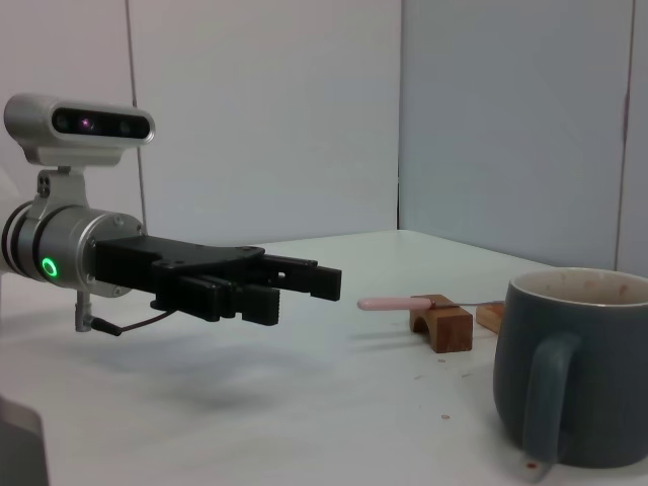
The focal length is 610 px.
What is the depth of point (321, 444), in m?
0.339
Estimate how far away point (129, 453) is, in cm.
33.2
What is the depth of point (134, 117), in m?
0.415
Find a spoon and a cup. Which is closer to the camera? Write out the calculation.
Spoon: at (405, 302), depth ≈ 47.7 cm
Cup: at (574, 369), depth ≈ 30.2 cm
Comparison: 30.2 < 47.7
Answer: cup
